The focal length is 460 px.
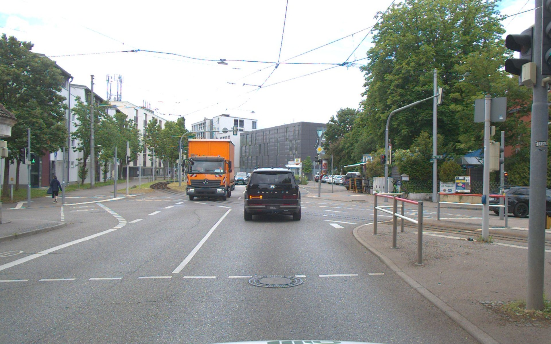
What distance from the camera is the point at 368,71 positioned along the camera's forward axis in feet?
146

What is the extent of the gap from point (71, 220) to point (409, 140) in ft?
102

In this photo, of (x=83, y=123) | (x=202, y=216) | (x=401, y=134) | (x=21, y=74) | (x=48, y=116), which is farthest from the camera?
(x=83, y=123)

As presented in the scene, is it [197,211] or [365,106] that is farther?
[365,106]

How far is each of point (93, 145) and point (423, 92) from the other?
104ft

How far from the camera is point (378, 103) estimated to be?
136ft

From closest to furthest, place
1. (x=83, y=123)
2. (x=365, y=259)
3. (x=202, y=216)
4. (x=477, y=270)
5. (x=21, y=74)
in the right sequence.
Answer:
(x=477, y=270)
(x=365, y=259)
(x=202, y=216)
(x=21, y=74)
(x=83, y=123)

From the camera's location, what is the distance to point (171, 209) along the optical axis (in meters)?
20.9

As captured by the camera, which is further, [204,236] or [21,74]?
[21,74]

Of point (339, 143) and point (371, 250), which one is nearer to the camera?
point (371, 250)

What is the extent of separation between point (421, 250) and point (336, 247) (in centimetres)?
167

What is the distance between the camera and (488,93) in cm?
3164

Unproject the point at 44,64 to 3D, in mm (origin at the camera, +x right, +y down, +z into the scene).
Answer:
(-15346, -6489, 30159)

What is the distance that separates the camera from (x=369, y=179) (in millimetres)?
38210

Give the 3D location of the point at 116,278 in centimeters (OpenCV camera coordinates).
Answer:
(-241, 154, 686)

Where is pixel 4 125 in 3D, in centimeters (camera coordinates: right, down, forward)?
(-876, -133, 1473)

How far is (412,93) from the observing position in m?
42.7

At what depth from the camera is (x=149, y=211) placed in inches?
785

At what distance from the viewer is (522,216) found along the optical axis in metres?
21.7

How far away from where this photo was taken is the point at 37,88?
31.3 meters

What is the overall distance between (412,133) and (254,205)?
30.5 m

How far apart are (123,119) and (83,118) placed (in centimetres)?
2358

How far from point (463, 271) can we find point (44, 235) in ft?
34.3
